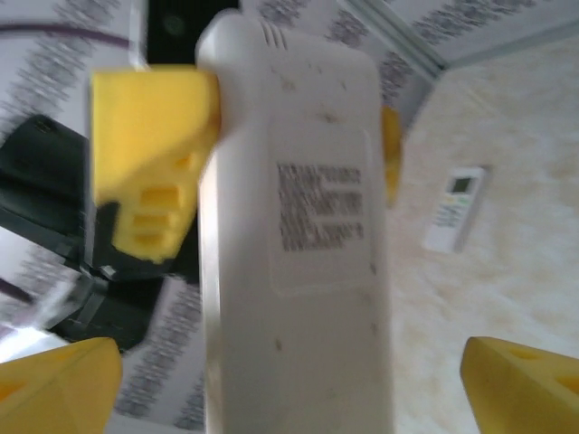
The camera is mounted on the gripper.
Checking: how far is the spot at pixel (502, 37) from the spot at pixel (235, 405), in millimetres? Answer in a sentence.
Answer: The straight-line distance between the spot at pixel (502, 37) and the spot at pixel (235, 405) is 736 millimetres.
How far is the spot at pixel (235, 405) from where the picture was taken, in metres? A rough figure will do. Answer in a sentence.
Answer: From where the picture was taken, the spot at pixel (235, 405) is about 0.08 metres away.
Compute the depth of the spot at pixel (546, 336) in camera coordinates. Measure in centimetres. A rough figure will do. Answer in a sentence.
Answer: In this image, the depth of the spot at pixel (546, 336) is roughly 34 centimetres.
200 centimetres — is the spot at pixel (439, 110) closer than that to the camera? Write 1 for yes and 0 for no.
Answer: 1
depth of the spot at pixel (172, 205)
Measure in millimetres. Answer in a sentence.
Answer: In camera coordinates, the spot at pixel (172, 205) has a depth of 95 millimetres.
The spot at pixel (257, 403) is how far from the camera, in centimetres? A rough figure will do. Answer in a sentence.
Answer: Measured from the camera, the spot at pixel (257, 403) is 8 centimetres away.
